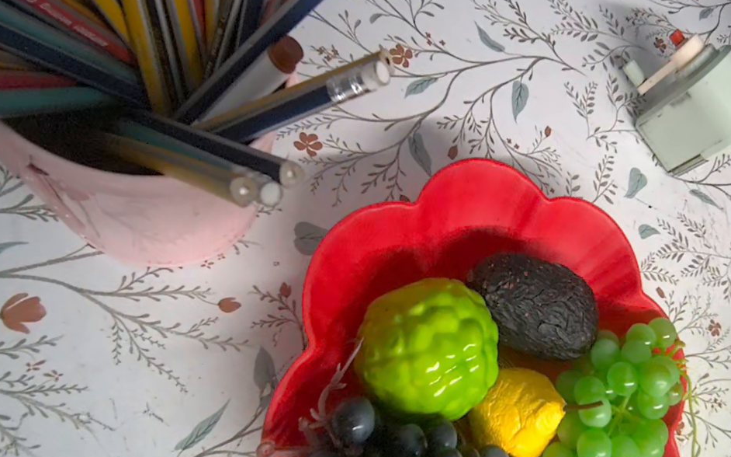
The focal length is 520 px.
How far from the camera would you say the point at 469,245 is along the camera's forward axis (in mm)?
323

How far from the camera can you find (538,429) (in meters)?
0.257

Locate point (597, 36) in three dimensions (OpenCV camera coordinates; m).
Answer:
(0.198, -0.154, 0.424)

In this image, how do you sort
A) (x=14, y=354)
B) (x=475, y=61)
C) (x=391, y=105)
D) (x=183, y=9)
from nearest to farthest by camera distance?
(x=183, y=9) → (x=14, y=354) → (x=391, y=105) → (x=475, y=61)

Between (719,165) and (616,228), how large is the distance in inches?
8.22

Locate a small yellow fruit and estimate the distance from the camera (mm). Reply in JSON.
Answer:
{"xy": [513, 410], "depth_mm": 264}

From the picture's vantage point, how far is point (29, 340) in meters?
0.277

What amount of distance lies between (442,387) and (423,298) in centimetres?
4.1

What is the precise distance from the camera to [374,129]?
0.347m

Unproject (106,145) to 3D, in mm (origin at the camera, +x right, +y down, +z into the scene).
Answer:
(-90, -27, 231)

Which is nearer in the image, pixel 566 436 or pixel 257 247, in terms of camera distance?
pixel 566 436

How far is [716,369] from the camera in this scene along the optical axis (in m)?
0.364

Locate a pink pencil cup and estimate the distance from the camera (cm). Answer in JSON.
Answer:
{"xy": [132, 206], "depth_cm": 21.4}

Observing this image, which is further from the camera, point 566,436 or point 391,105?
point 391,105

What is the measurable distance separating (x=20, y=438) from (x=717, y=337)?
0.444m

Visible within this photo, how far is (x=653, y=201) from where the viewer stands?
393 millimetres

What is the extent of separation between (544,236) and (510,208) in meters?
0.031

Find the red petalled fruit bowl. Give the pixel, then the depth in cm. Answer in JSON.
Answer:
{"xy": [451, 215], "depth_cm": 31.1}

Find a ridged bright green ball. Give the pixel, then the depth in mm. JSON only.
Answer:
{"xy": [430, 345], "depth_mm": 241}

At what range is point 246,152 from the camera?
0.563ft

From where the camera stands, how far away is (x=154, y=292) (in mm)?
293
